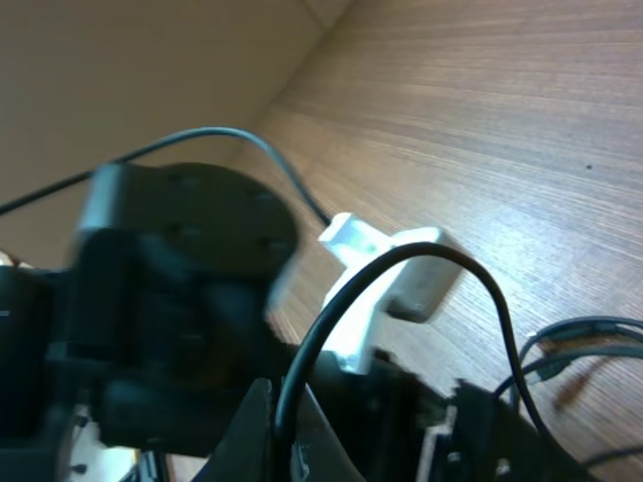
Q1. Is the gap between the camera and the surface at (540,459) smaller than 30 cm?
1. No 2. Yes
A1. 2

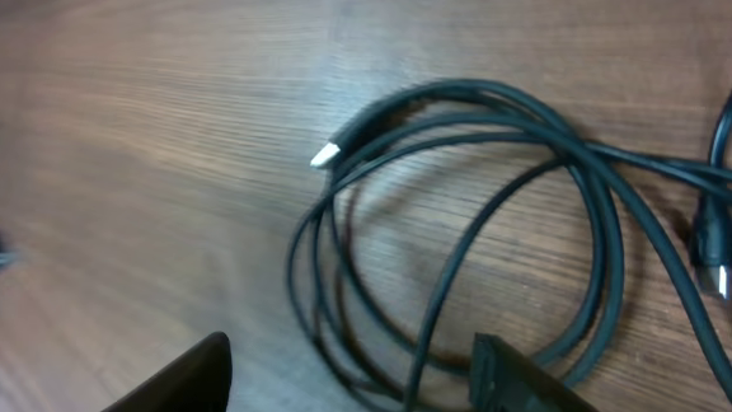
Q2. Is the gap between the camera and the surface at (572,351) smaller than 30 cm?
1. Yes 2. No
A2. 1

